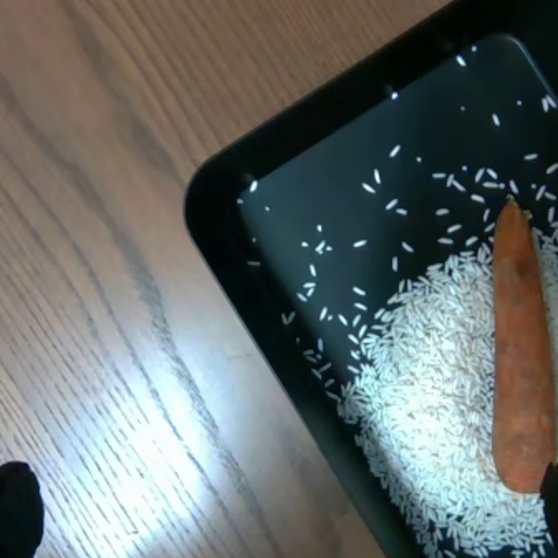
Answer right or left: which side of the carrot is the gripper on in the image?
left
Would the fingertips undershoot the carrot if the gripper advanced 3 inches? Reply YES or NO.
YES
